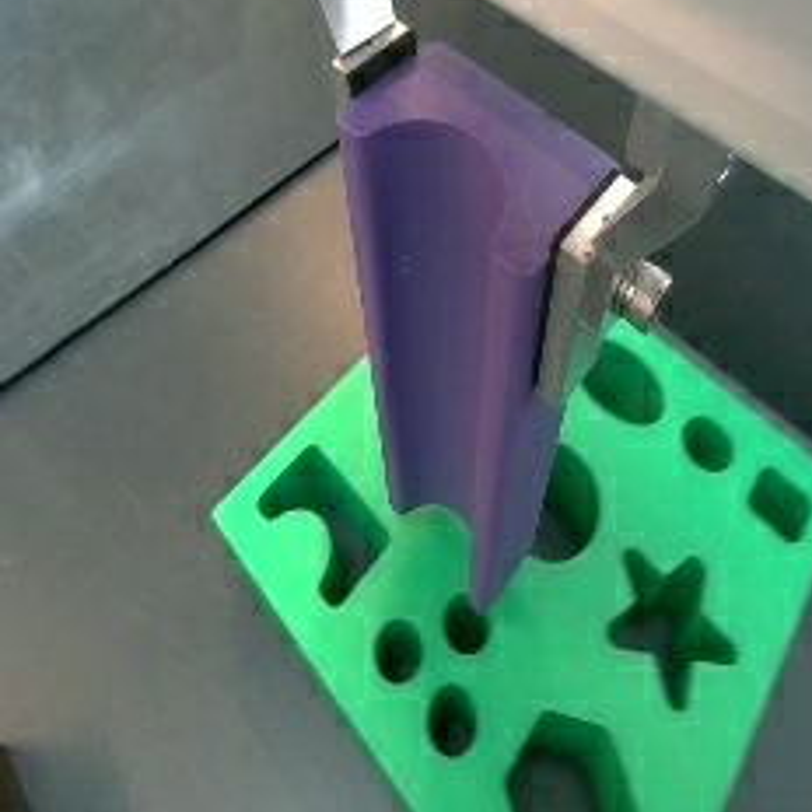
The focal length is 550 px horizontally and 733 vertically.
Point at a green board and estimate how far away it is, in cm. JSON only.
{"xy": [607, 642], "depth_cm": 24.3}
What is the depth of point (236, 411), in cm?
36.0
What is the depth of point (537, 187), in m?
0.11
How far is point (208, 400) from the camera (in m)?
0.36
